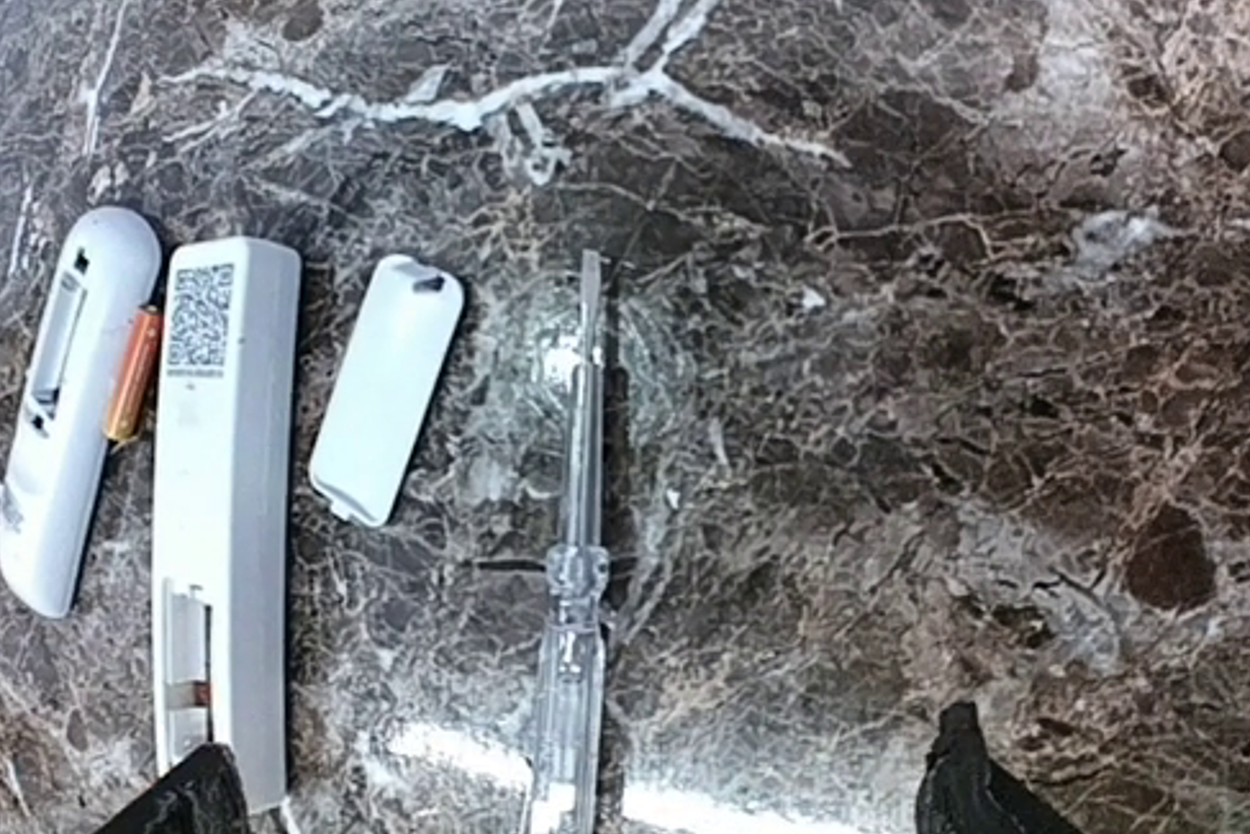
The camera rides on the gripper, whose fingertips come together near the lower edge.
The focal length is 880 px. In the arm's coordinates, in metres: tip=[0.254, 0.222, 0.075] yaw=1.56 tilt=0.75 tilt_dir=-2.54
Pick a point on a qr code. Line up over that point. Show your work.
Qr code: at (198, 314)
Spot straight below the gripper: (752, 681)
Offset right in the image ≈ -0.135 m
Offset up in the image ≈ 0.079 m
Image right, in the arm's axes = (cos(yaw), sin(yaw)) = (cos(1.56), sin(1.56)) = (0.011, 1.000)
Image up, in the arm's axes = (-sin(yaw), cos(yaw)) = (-1.000, 0.011)
Move = offset right * image right + offset up * image up = -0.135 * (0.011, 1.000) + 0.079 * (-1.000, 0.011) = (-0.080, -0.134) m
Target = tip + move = (0.254, 0.222) + (-0.080, -0.134) = (0.174, 0.088) m
Length of the move = sqrt((-0.080)^2 + (-0.134)^2) = 0.156 m
Lined up before moving (within 0.02 m)? 0.156 >= 0.02, so no
